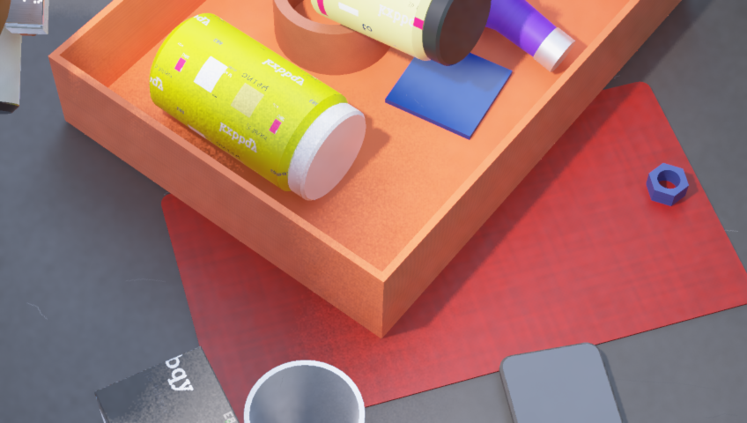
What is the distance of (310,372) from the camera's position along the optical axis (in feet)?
2.883

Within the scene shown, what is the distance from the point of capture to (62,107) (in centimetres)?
109.5

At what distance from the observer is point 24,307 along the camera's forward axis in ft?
3.349

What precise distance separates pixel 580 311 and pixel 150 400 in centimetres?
35.4

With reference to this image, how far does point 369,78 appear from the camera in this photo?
3.709ft

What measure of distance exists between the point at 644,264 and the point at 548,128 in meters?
0.119

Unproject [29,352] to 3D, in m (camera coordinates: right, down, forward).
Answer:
(-0.233, 0.095, 1.002)

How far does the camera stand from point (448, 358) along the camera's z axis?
1.002 m

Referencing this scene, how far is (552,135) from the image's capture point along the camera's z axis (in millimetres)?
1086

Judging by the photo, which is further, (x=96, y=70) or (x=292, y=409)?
(x=96, y=70)

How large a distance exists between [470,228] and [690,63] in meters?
0.242

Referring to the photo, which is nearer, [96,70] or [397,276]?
[397,276]

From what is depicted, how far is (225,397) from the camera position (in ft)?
2.591

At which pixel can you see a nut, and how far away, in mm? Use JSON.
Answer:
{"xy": [670, 176], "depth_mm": 1079}

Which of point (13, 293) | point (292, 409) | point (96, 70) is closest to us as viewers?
point (292, 409)

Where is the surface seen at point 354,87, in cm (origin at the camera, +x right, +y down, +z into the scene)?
(-1.4, -9.4, 112.6)

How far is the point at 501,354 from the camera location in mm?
1004

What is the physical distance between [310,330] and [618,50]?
320mm
